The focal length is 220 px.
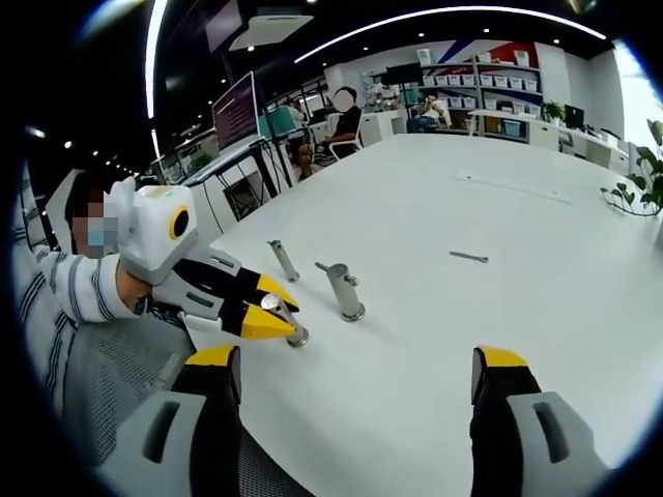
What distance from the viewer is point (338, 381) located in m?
0.172

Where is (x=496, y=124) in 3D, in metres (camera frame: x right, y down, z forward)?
(3.115, -2.653, 3.146)

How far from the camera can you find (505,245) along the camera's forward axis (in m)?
0.244

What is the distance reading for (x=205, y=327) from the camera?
5.65 inches

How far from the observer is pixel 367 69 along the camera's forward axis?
13.490 feet

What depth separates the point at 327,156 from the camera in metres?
2.103

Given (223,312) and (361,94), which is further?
(361,94)

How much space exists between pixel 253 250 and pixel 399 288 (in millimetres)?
286

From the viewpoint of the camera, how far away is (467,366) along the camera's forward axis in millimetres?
150

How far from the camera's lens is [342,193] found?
0.501 metres

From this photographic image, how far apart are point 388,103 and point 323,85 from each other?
8.039 ft

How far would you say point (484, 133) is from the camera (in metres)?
3.443

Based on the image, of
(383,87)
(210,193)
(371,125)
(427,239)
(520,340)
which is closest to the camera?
(520,340)

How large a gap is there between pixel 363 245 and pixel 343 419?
23.3 centimetres

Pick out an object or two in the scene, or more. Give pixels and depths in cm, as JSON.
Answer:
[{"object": "table", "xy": [414, 362], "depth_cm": 16.9}, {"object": "cotter pin", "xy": [468, 256], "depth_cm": 25.1}]

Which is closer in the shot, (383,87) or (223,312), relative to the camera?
(223,312)

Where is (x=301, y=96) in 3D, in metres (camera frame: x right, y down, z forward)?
(-1.154, -4.126, 4.642)

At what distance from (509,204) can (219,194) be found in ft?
6.744
